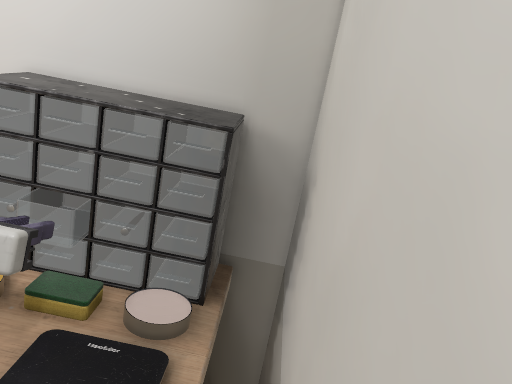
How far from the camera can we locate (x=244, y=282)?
0.928 metres

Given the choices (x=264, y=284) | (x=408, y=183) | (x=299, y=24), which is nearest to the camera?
(x=408, y=183)

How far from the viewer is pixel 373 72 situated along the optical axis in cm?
37.5

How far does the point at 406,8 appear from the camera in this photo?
0.992 feet

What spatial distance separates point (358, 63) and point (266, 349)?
67.5cm

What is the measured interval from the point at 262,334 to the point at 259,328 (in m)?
0.015

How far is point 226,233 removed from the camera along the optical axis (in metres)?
0.901

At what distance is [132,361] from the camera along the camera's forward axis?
0.576 metres

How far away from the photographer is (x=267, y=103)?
0.825 m

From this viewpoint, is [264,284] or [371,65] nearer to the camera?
[371,65]

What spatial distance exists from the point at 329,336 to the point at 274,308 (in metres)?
0.617

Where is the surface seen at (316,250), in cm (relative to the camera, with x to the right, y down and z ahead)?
(6.6, 6.4, 50.0)

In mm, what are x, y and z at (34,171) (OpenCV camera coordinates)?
(-344, -32, 715)

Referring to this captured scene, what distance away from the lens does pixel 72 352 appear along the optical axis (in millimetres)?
571

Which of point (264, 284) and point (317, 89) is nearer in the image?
point (317, 89)

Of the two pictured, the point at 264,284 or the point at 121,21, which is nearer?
the point at 121,21

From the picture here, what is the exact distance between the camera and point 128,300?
0.691 m

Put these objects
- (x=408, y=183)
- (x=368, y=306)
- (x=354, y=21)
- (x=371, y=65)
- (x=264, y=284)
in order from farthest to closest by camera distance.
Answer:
(x=264, y=284) → (x=354, y=21) → (x=371, y=65) → (x=368, y=306) → (x=408, y=183)

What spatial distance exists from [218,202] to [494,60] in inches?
22.41

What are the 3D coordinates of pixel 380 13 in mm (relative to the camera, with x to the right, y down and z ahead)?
(108, -154, 398)

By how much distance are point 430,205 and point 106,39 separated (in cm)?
76.3

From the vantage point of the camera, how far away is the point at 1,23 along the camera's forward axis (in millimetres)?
821

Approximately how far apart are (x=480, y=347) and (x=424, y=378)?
0.039 m
